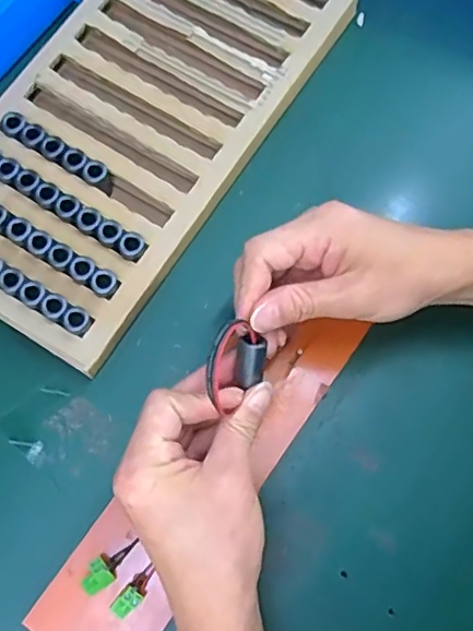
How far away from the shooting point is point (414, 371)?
0.415 metres

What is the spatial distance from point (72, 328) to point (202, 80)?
0.694 feet

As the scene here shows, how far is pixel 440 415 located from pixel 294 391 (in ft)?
0.331

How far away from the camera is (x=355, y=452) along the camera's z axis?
1.318 feet

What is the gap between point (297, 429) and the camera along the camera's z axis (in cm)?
39.6

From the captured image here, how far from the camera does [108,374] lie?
403mm

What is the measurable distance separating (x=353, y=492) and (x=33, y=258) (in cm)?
26.4

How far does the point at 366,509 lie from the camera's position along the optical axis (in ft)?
1.292

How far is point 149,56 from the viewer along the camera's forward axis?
0.460m

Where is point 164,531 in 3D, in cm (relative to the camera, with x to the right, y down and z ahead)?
(-3.7, 10.9, 30.2)

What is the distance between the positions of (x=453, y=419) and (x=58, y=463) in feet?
0.864

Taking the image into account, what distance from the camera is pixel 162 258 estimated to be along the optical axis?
41.0 cm

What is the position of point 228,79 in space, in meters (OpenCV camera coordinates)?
(-0.007, -0.176, 0.461)

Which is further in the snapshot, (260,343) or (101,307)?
(101,307)

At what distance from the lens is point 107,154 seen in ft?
1.394

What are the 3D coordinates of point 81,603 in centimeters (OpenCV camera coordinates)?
(-9.3, 17.2, 35.2)

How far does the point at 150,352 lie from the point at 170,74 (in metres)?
0.212

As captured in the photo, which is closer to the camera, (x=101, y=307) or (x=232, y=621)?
(x=232, y=621)

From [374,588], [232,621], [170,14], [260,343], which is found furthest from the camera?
[170,14]

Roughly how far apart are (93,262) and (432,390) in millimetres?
242

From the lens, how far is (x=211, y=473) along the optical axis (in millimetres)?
317

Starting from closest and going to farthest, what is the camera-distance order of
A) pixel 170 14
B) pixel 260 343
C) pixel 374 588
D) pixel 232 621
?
pixel 232 621 → pixel 260 343 → pixel 374 588 → pixel 170 14

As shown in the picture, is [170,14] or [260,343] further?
[170,14]
